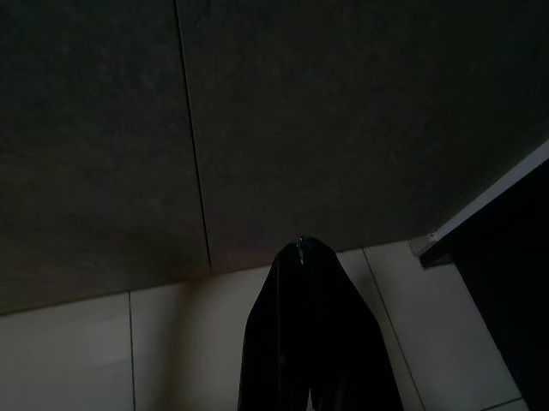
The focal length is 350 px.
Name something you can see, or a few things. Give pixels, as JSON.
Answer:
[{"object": "pale floor tiles", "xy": [103, 342]}]

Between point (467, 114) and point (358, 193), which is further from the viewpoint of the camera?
point (358, 193)

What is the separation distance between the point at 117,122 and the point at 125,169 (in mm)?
73

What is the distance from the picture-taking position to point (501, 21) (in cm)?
31.5

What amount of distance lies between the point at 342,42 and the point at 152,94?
0.17 metres

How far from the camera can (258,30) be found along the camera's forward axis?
0.26 meters

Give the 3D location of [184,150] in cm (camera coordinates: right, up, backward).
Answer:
(-9.7, 5.0, -36.4)

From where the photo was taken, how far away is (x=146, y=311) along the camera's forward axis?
768 mm

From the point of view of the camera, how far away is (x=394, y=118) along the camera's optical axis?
403mm

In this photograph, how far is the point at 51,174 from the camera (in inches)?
13.70

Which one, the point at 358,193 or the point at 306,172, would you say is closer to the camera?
the point at 306,172

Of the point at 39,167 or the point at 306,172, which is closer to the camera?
the point at 39,167

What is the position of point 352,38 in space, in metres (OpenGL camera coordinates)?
(0.064, 0.134, -0.292)

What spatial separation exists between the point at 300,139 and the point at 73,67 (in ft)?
0.75

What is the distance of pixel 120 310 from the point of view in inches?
30.03

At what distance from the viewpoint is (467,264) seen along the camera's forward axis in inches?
34.01

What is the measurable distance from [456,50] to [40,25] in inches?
13.66

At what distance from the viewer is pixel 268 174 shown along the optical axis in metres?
0.44
